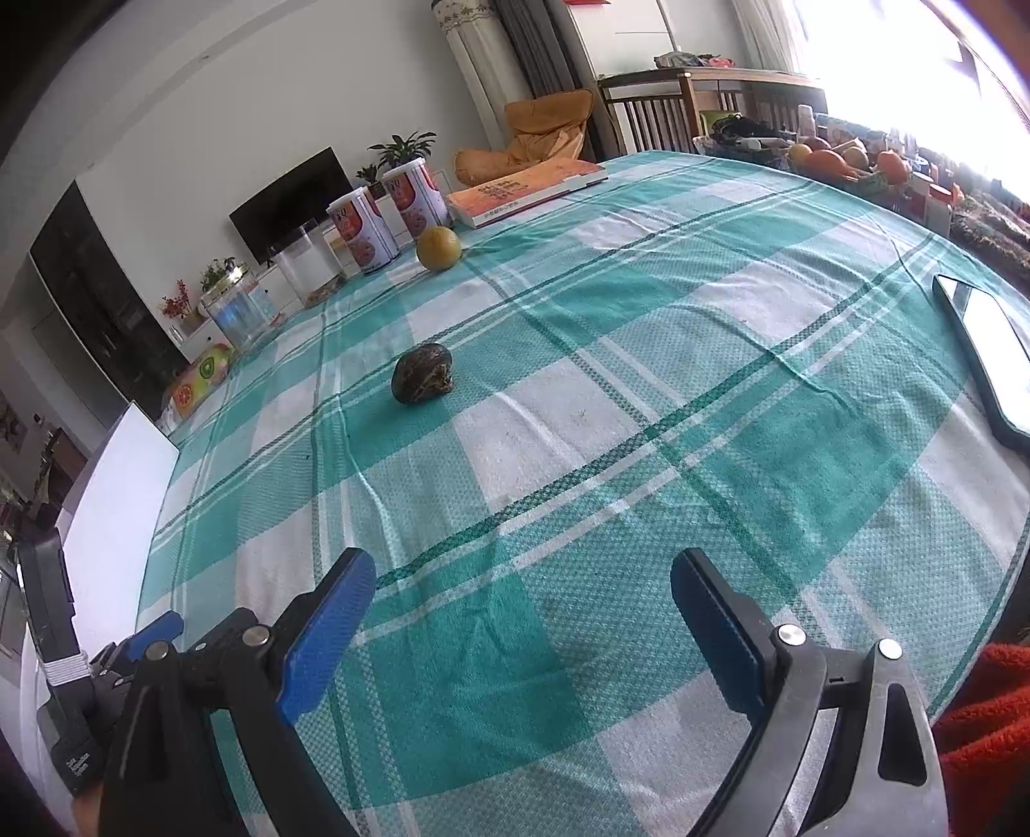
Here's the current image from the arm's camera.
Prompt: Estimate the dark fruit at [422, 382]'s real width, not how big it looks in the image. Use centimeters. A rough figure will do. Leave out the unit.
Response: 4

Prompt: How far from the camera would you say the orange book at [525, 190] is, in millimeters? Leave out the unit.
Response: 448

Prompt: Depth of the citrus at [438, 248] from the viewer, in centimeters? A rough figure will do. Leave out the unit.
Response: 37

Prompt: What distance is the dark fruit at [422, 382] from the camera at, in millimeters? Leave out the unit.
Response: 226

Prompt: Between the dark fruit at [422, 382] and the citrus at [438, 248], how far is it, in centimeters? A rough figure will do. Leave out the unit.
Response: 22

